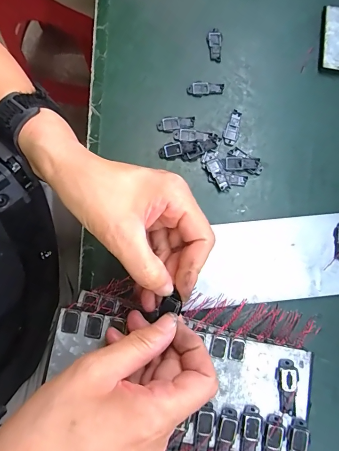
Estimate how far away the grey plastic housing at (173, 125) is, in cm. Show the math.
Endpoints: (156, 125), (194, 124)
Actual size ≈ 4.0 cm
Size in the image = √((194 − 156)² + (125 − 124)²) = 38 px
Focal length ≈ 330 px
Distance from the camera = focal length × actual size ÷ size in the image = 330 × 4.0 ÷ 38 = 34.7 cm
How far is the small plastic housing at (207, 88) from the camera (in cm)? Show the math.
Endpoints: (186, 88), (223, 88)
Actual size ≈ 4.1 cm
Size in the image = 223 − 186 = 37 px
Distance from the camera = focal length × actual size ÷ size in the image = 330 × 4.1 ÷ 37 = 36.6 cm
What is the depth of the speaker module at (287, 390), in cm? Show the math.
Endpoints: (287, 359), (287, 413)
Actual size ≈ 4.2 cm
Size in the image = 413 − 359 = 54 px
Distance from the camera = focal length × actual size ÷ size in the image = 330 × 4.2 ÷ 54 = 25.7 cm
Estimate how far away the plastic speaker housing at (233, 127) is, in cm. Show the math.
Endpoints: (240, 112), (226, 145)
Actual size ≈ 3.8 cm
Size in the image = √((240 − 226)² + (145 − 112)²) = 36 px
Distance from the camera = focal length × actual size ÷ size in the image = 330 × 3.8 ÷ 36 = 34.8 cm
